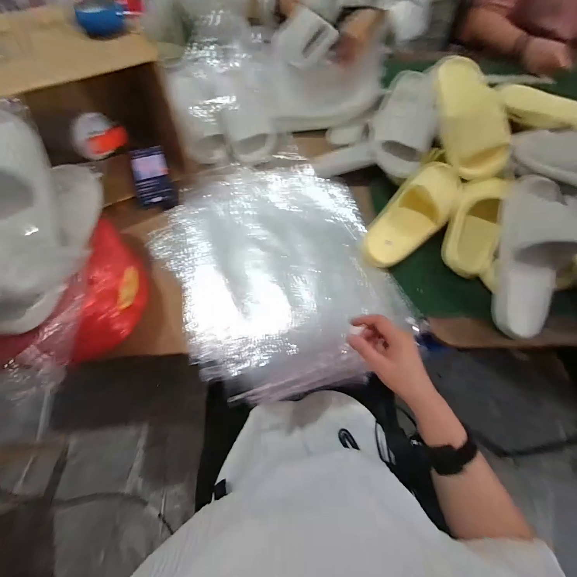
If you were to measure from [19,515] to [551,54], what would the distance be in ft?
7.01

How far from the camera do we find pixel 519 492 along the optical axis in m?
1.01

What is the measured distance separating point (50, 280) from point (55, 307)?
0.125 ft

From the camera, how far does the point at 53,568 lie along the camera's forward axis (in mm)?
882

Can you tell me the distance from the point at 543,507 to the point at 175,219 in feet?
4.77

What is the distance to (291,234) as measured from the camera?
1.944 ft

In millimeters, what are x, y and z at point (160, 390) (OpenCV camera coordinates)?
(-495, 395, 1122)

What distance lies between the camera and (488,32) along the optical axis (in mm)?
1032

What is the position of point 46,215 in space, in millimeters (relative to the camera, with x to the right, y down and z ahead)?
(-323, -97, 388)

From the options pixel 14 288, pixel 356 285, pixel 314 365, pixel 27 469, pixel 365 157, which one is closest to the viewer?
pixel 14 288

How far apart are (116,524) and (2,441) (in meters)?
0.47

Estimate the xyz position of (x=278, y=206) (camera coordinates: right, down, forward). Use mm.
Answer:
(-21, -175, 622)

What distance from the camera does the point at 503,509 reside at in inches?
13.69

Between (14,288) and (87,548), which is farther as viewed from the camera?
(87,548)

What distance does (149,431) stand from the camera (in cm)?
108.8

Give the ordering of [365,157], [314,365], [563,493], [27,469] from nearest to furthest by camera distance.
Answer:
[314,365] → [365,157] → [27,469] → [563,493]

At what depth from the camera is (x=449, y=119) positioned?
600mm

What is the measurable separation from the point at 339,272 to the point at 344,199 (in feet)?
0.57

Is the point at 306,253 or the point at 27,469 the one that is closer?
the point at 306,253

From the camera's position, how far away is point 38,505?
0.92m

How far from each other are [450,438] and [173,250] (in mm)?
551

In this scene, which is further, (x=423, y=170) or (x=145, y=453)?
(x=145, y=453)

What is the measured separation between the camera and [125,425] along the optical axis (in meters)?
1.09
